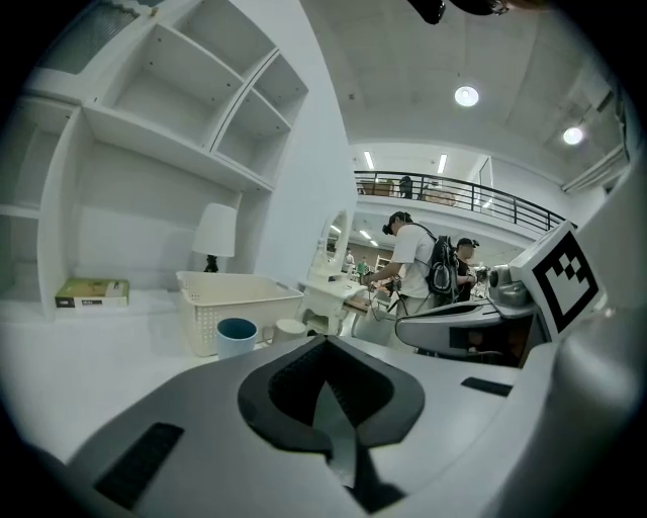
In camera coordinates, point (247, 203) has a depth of 68 cm.
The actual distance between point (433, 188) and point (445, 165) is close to 81 cm.
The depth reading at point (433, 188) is 342 cm.
